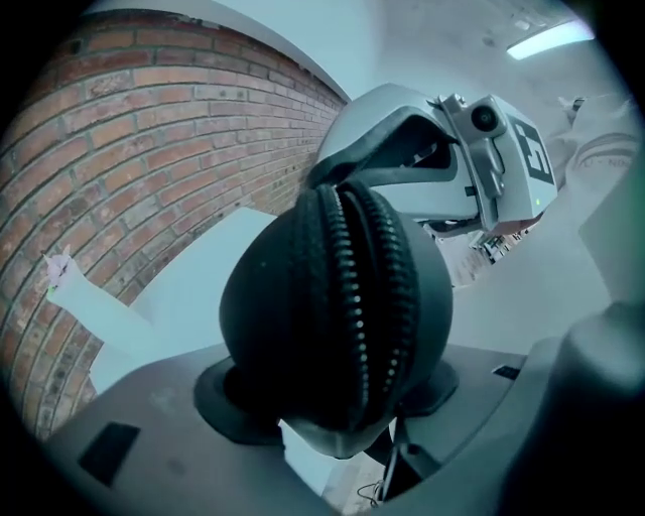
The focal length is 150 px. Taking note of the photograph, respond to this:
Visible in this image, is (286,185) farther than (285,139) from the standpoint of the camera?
Yes

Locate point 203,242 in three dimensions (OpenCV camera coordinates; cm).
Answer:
(-40.7, -5.0, 42.6)

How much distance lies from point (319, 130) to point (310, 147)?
0.22 meters

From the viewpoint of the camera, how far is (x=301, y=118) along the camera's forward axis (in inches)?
31.33

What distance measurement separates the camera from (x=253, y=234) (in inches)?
19.50

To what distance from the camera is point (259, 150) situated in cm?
61.5

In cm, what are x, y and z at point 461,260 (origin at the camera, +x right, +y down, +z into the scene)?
(246.1, 5.7, 224.8)

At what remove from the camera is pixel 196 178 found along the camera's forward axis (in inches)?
15.27

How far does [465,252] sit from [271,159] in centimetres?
338.7

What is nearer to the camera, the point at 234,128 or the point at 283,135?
the point at 234,128

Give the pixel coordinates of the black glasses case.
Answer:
(293,324)

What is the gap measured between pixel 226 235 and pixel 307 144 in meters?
1.00

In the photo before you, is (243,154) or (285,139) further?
(285,139)

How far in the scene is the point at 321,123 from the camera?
3.552 ft

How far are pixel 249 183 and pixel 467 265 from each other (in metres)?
3.31

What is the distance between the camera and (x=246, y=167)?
59.2 centimetres

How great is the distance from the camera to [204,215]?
480 millimetres

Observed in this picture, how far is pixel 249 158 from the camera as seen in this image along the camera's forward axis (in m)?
0.58
